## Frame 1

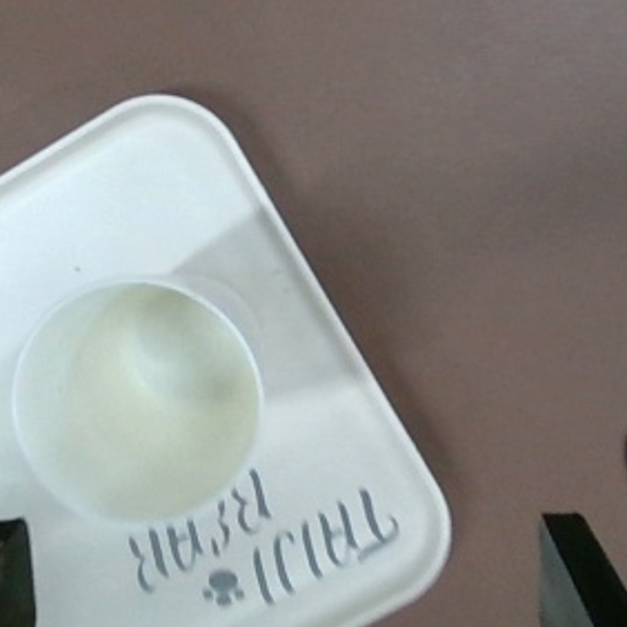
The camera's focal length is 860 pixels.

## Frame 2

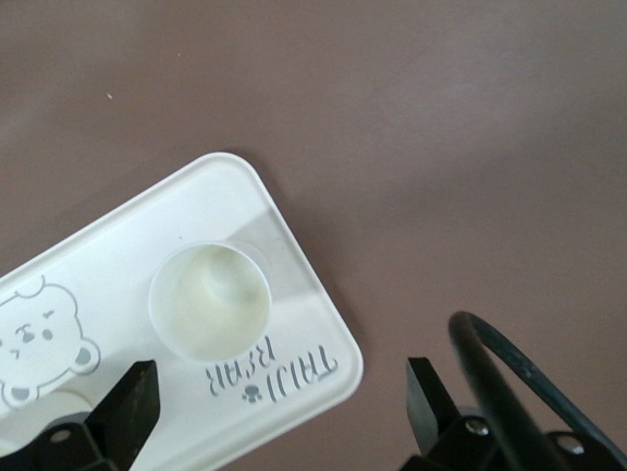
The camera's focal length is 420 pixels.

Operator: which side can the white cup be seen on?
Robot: left
